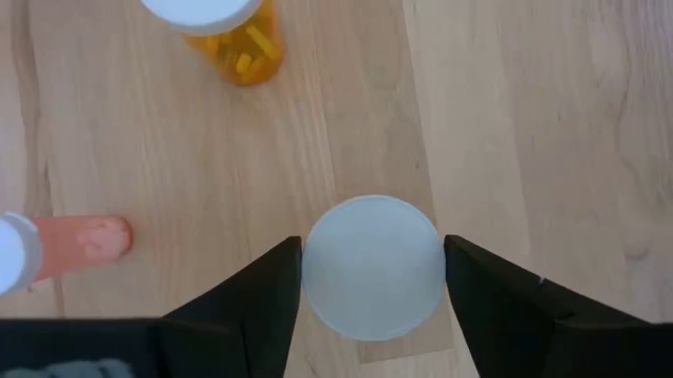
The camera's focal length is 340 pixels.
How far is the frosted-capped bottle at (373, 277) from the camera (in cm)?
10.3
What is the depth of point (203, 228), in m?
0.168
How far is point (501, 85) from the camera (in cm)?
17.5
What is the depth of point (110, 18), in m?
0.171
